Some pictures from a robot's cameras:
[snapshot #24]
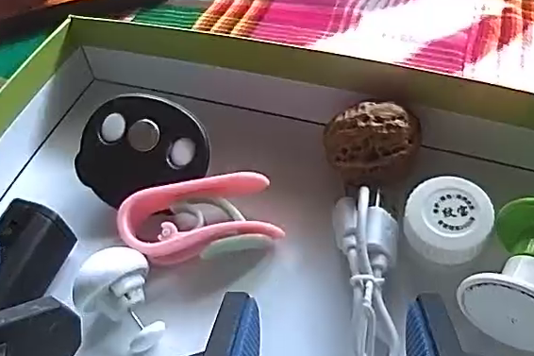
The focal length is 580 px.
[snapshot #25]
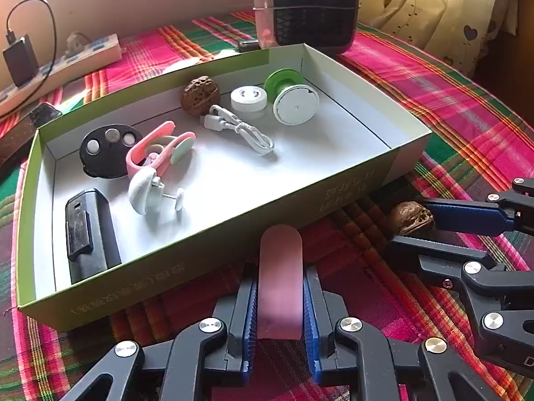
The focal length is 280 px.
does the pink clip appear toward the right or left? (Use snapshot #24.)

left

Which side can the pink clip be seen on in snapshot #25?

left

